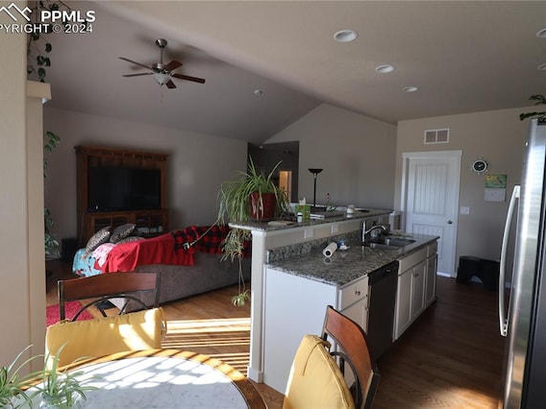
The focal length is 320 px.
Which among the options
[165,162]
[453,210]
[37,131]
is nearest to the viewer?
[37,131]

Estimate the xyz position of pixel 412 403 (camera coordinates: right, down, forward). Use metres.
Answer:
(0.90, 1.28, 2.06)

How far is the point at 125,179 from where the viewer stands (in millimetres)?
6426

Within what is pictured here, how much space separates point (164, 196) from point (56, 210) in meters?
1.94

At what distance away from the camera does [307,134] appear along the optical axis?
8.13m

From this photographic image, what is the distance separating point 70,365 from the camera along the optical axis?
1.18 metres

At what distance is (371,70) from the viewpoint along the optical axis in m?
3.31

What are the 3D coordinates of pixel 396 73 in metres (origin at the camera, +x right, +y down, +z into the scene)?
(1.29, -1.36, 3.34)

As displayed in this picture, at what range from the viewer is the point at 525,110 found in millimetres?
4381

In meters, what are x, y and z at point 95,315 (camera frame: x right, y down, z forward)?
(-1.81, 1.13, 3.37)

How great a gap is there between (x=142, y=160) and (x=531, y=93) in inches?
255

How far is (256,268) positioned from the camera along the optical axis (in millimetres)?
2276

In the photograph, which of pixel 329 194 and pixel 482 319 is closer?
pixel 482 319

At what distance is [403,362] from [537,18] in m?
2.66

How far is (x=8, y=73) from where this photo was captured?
161 centimetres

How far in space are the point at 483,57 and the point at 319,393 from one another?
313cm

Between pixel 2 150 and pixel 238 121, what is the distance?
20.6 ft

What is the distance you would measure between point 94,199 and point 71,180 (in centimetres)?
52

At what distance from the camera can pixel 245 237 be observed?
2.71 metres

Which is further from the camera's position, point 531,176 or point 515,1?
point 515,1

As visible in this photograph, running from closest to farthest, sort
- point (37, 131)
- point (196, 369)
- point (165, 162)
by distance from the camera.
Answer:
point (196, 369) < point (37, 131) < point (165, 162)

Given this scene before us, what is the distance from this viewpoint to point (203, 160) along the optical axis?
7926 millimetres

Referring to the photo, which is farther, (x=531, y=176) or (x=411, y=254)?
(x=411, y=254)
